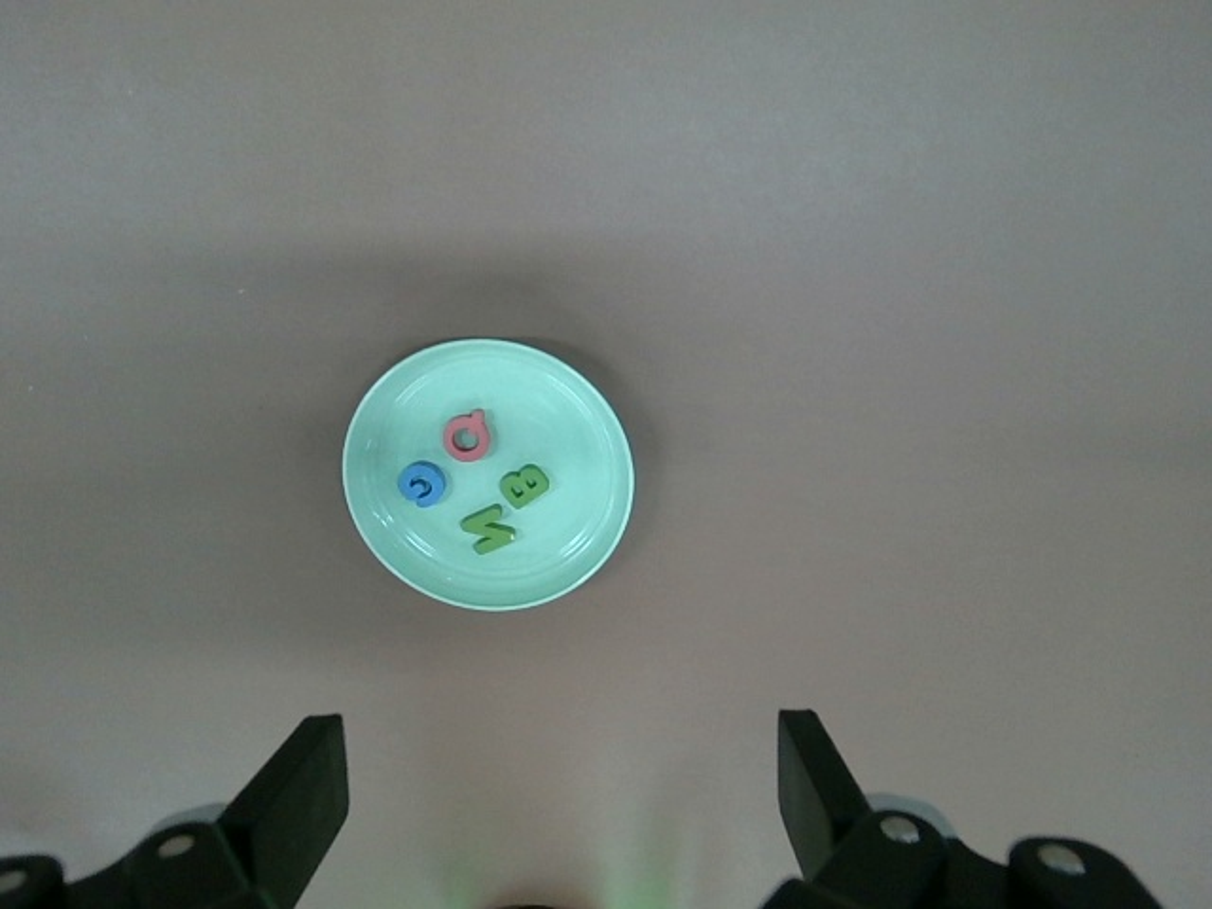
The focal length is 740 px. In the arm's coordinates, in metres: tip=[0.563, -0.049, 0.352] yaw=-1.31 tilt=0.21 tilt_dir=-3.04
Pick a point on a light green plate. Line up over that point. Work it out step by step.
Light green plate: at (550, 417)
Going straight down, the gripper lands at: (606, 378)
Gap right in the picture ~ -0.039 m
Gap up in the picture ~ -0.027 m
Picture right, in the arm's axes = (cos(yaw), sin(yaw)) = (cos(-1.31), sin(-1.31)) = (0.258, -0.966)
Picture up, in the arm's axes = (-sin(yaw), cos(yaw)) = (0.966, 0.258)
Move = gap right * picture right + gap up * picture up = -0.039 * (0.258, -0.966) + (-0.027) * (0.966, 0.258) = (-0.036, 0.031) m
Goal = tip + move = (0.563, -0.049) + (-0.036, 0.031) = (0.527, -0.018) m
Length of the move = sqrt((-0.036)**2 + 0.031**2) = 0.048 m
Lined up to begin with (within 0.02 m)? 0.048 >= 0.02, so no
